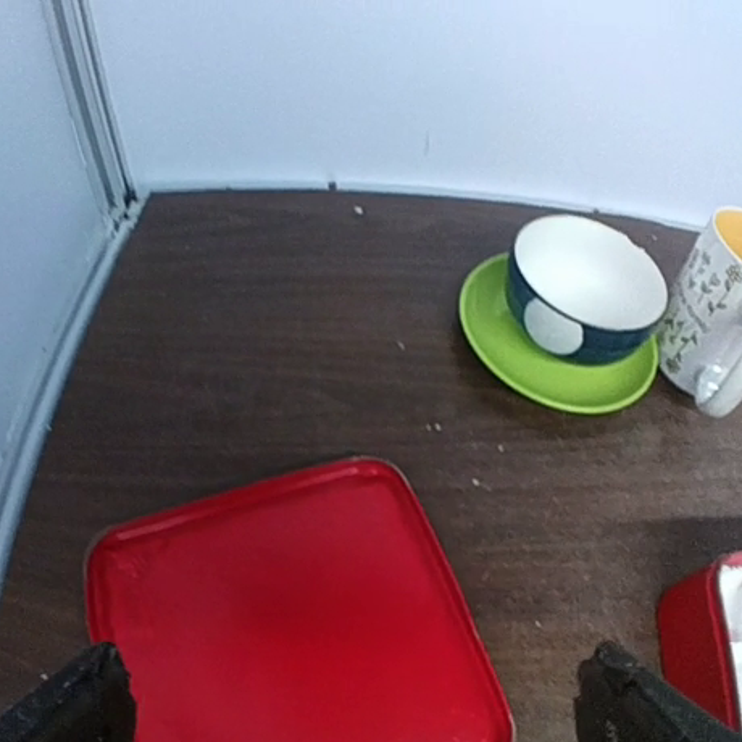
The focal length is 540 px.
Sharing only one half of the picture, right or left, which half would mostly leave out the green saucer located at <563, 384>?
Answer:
Left.
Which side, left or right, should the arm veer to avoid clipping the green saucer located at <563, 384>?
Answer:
Left.
